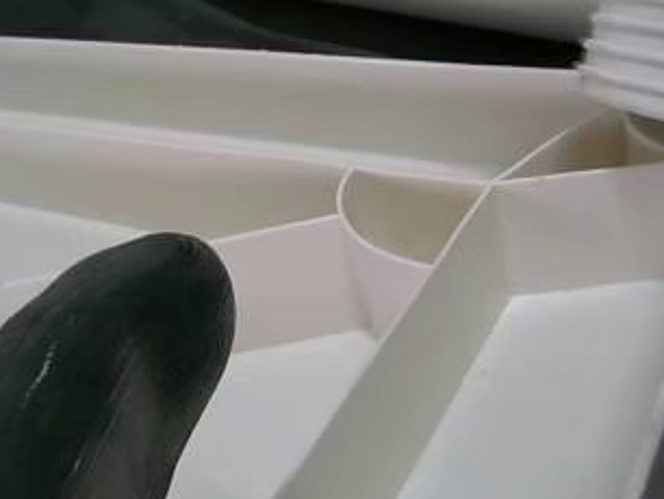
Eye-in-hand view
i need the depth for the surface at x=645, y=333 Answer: 6.7 inches
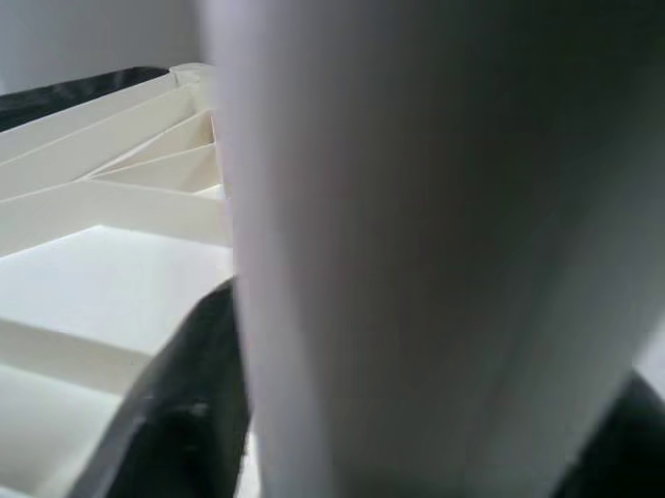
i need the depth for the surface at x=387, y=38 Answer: 1.8 inches
